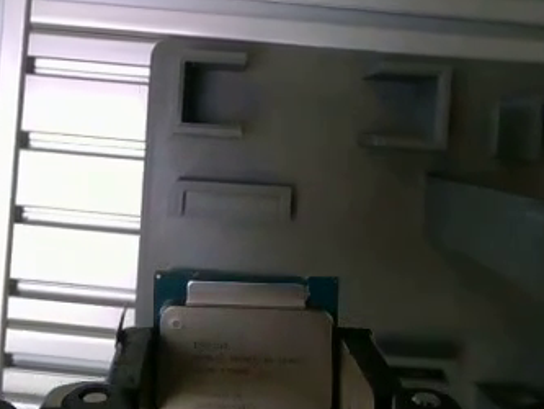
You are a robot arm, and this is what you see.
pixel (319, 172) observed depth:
34 cm.
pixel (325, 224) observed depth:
34 cm.
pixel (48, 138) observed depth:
33 cm.
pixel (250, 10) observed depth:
33 cm.
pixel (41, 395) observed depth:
34 cm.
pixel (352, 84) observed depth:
33 cm.
